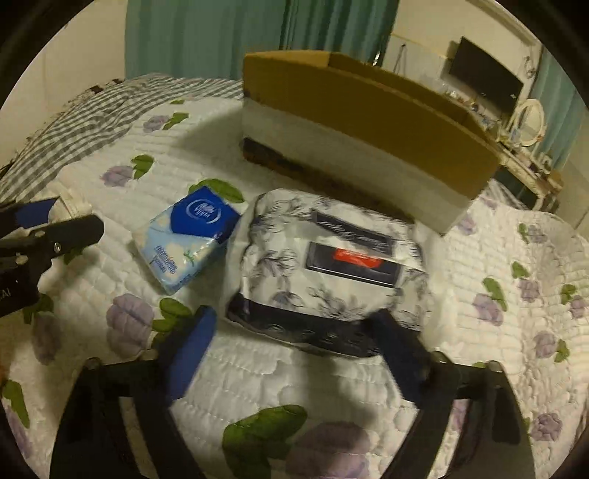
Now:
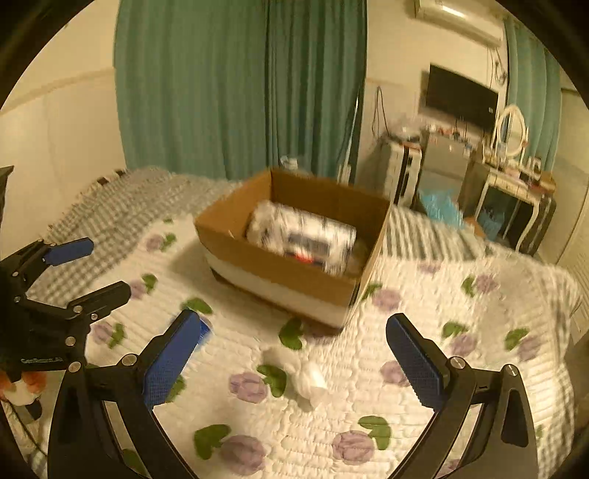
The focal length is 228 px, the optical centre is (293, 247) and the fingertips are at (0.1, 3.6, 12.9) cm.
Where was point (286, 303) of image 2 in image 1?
[376, 181]
